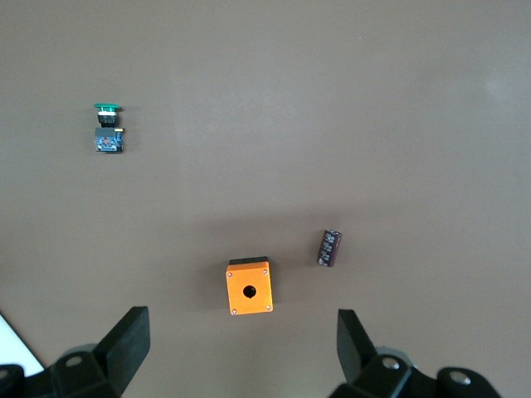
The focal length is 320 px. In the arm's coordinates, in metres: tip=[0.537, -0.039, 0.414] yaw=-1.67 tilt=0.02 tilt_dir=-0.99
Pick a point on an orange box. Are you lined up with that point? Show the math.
Orange box: at (249, 288)
Where the gripper would land: (256, 209)
Gap right in the image ≈ -0.013 m
Gap up in the image ≈ -0.130 m
Image right, in the arm's axes = (cos(yaw), sin(yaw)) = (cos(-1.67), sin(-1.67)) = (-0.099, -0.995)
Image up, in the arm's axes = (-sin(yaw), cos(yaw)) = (0.995, -0.099)
Move = gap right × image right + gap up × image up = -0.013 × (-0.099, -0.995) + (-0.130) × (0.995, -0.099) = (-0.128, 0.026) m
Target = tip + move = (0.537, -0.039) + (-0.128, 0.026) = (0.409, -0.013) m
Length of the move = √((-0.128)² + 0.026²) = 0.131 m
Lined up (within 0.02 m)? 0.131 ≥ 0.02, so no
